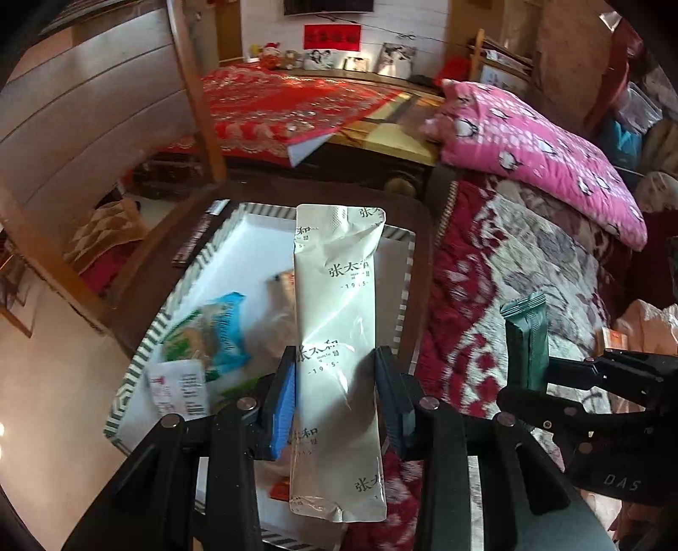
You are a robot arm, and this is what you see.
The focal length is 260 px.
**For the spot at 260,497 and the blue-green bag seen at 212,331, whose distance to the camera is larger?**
blue-green bag seen at 212,331

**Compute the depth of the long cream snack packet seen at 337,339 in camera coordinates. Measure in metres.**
0.111

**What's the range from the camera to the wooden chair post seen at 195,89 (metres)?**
0.276

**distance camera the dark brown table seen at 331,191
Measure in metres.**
0.396

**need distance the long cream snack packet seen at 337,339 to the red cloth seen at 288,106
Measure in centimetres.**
82.2

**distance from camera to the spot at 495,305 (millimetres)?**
282

